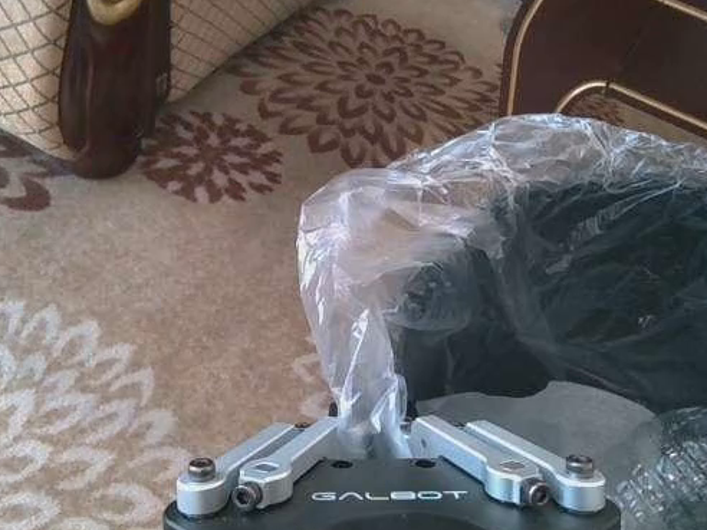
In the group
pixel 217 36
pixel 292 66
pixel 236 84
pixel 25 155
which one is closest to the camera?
pixel 25 155

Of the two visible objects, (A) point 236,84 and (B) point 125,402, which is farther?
(A) point 236,84

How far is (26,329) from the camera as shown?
59.4 cm

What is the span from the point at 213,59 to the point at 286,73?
0.189 m

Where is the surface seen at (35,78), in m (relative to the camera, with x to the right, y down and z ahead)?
(-0.345, -0.203, 0.609)

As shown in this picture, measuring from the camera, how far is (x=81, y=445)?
52.9 centimetres

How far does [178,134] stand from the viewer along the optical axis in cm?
87.1

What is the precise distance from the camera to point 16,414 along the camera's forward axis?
53.3cm

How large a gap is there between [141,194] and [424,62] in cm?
72.6

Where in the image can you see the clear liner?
(453,201)

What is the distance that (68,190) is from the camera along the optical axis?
0.738 metres

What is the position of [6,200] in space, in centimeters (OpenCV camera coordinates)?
(-43.6, -8.1, 70.1)

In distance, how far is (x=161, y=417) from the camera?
56.8 cm

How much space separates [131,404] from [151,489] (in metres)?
0.092

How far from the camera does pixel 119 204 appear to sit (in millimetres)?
745

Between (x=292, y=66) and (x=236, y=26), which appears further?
(x=292, y=66)

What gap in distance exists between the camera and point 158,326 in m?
0.638

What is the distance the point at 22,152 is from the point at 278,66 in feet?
1.615
